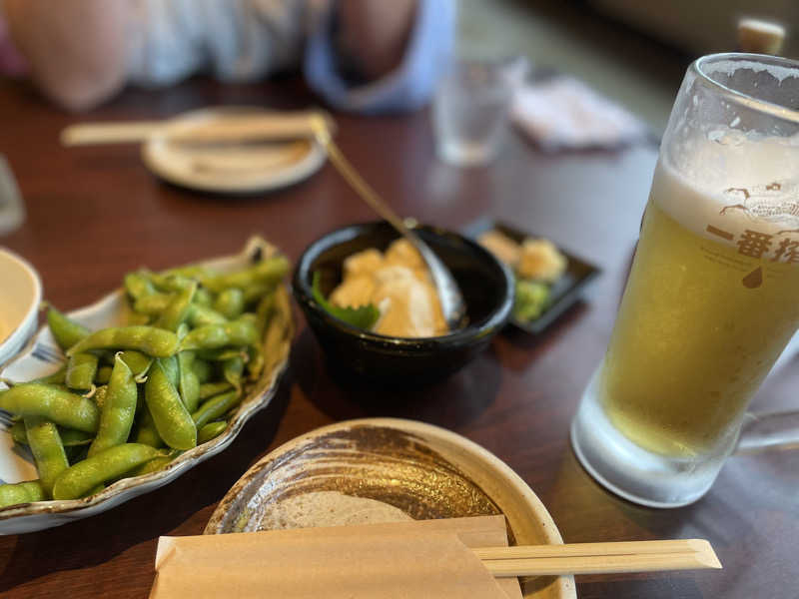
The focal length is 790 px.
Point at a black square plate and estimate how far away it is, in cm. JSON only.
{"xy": [559, 288], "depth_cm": 50.6}
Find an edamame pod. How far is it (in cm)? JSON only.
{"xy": [101, 469], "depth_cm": 34.4}
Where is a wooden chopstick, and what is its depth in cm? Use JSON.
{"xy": [201, 129], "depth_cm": 62.3}
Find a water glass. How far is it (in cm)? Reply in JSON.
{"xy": [471, 112], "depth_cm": 65.0}
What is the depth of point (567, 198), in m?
0.621
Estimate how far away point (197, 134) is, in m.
0.619
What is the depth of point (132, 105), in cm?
70.2
